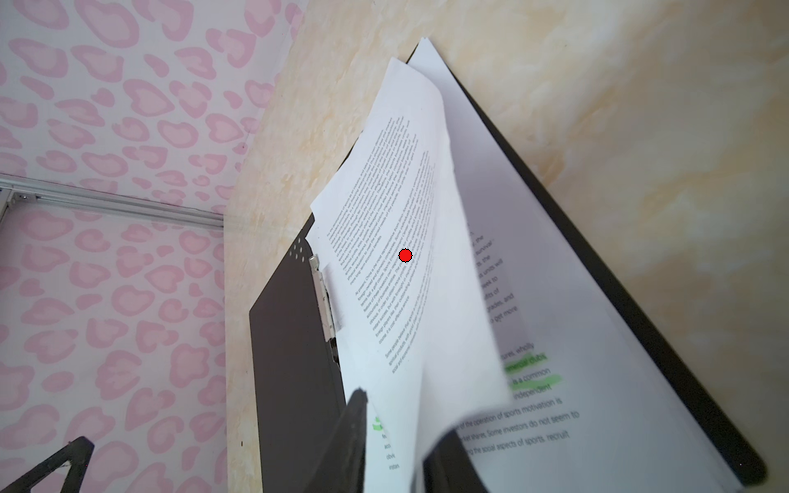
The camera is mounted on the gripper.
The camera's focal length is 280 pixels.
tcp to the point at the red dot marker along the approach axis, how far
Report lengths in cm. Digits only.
13.3
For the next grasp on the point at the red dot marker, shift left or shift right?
right
